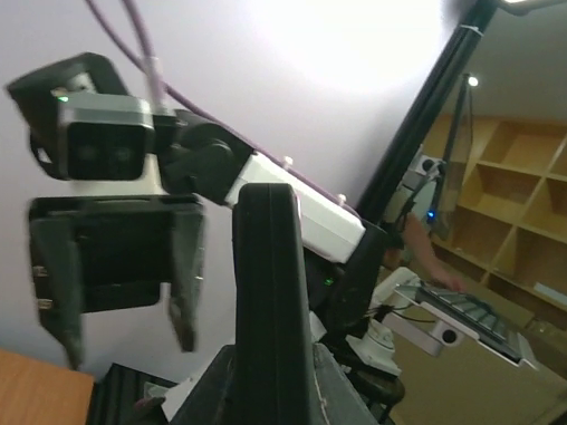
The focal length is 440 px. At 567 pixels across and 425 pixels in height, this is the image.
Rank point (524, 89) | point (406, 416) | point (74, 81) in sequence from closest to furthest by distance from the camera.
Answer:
point (74, 81) < point (406, 416) < point (524, 89)

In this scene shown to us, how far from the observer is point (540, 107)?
3.87 m

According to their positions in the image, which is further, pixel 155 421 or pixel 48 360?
pixel 48 360

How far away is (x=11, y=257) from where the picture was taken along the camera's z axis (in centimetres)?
67.6

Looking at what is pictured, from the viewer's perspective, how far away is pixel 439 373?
3180 millimetres

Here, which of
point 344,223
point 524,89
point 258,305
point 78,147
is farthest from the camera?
point 524,89

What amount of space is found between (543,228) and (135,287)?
4.15 m

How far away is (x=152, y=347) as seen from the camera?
78.6 cm

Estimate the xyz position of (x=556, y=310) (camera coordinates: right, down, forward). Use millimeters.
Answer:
(2071, 746, 3369)

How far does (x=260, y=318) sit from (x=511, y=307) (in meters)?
4.10

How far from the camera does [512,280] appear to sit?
3.71m

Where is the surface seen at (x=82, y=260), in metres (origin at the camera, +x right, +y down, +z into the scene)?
(-0.115, 0.027, 0.244)

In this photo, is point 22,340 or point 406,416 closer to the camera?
point 22,340

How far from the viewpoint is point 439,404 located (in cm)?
311.8

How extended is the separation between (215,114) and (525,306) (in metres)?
3.64

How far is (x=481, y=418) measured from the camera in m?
2.96

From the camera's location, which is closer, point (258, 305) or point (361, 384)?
point (258, 305)

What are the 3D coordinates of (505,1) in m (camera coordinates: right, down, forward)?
(0.363, -0.346, 0.723)

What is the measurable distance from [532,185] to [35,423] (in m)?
4.08

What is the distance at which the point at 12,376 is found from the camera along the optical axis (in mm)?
621

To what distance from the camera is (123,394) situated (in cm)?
71.0

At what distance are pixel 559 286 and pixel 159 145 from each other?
395.2cm

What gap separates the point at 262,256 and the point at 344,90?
0.73 meters
